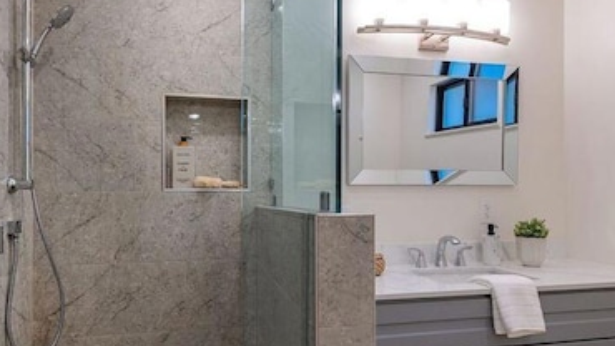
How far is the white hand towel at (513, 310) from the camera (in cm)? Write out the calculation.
Edges: (472, 278), (545, 331)
Physical size ≈ 32.8 cm
Apparent size = √((545 − 472)² + (331 − 278)²) = 90 px
Focal length ≈ 450 px
Distance from the camera = focal length × physical size ÷ apparent size = 450 × 32.8 ÷ 90 = 164.0 cm
